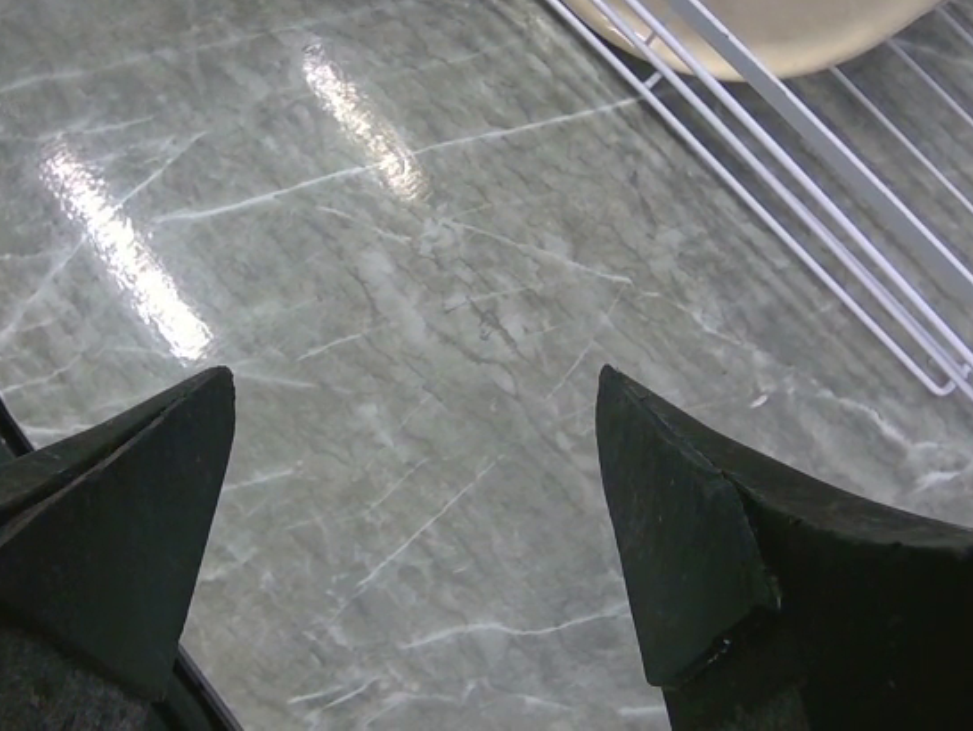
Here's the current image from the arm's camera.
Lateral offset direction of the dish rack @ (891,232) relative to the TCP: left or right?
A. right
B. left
A. right
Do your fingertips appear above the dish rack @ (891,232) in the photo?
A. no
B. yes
A. no
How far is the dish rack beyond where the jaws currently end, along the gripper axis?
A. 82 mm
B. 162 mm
B. 162 mm
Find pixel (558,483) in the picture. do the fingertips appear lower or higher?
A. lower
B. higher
B. higher
